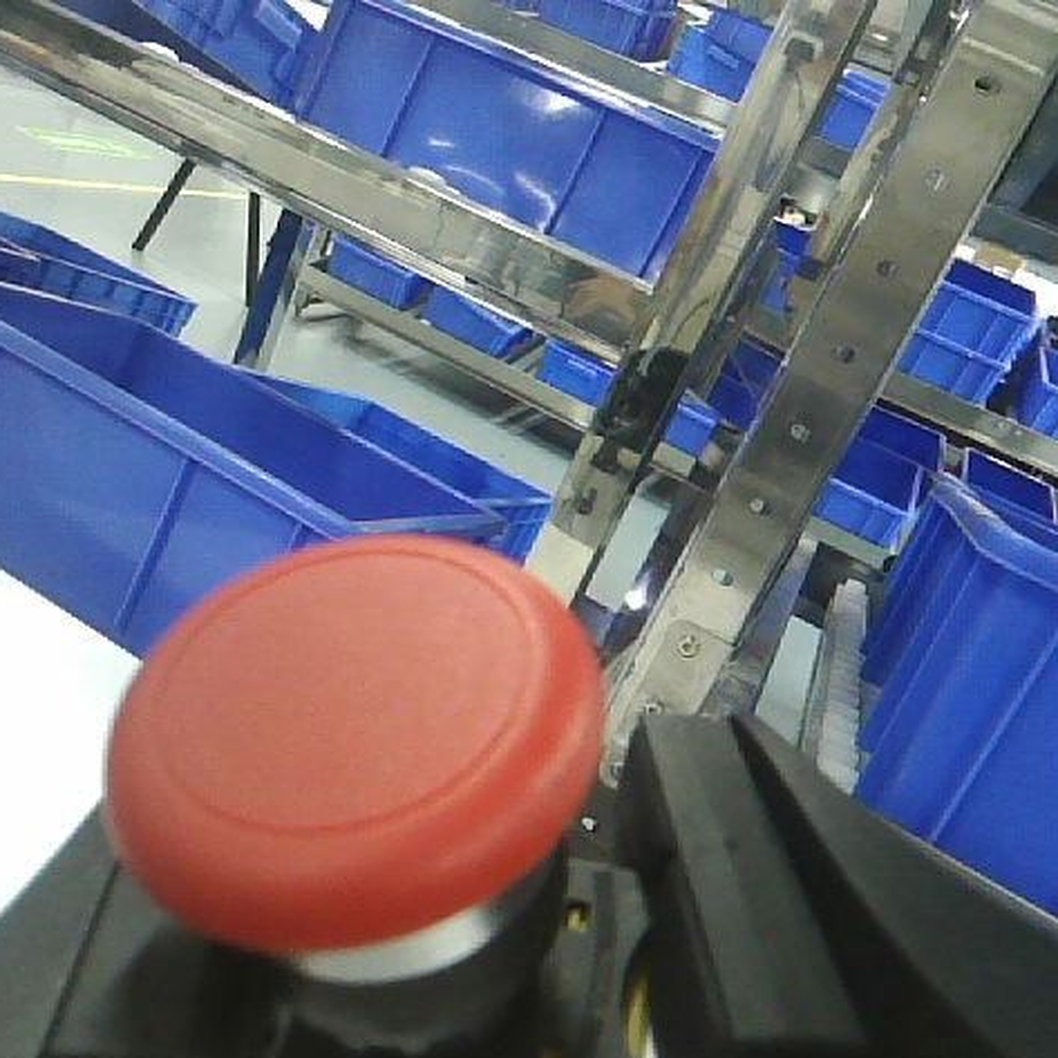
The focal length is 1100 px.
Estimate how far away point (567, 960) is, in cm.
9.0
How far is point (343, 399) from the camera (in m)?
1.487
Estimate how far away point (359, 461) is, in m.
1.100
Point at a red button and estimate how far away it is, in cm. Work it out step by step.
Position in the image: (356, 743)
Opposite edges: (116, 847), (585, 639)
Size in pixels = sqrt((585 - 116)^2 + (847 - 639)^2) = 513 px
True size ≈ 3.7 cm
Depth = focal length * true size / size in pixels = 1100 * 3.7 / 513 = 7.9 cm
